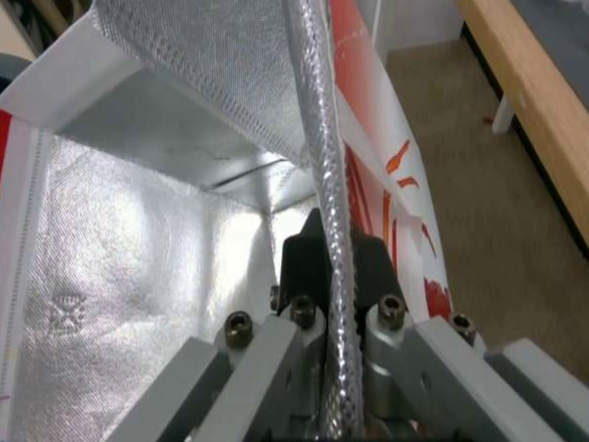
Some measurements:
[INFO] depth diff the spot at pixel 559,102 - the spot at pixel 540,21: -5.1 cm
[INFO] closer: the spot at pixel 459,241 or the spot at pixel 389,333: The spot at pixel 389,333
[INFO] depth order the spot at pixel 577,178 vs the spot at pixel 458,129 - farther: The spot at pixel 458,129
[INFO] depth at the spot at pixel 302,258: 11.6 cm
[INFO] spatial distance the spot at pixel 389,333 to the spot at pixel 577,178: 23.2 cm
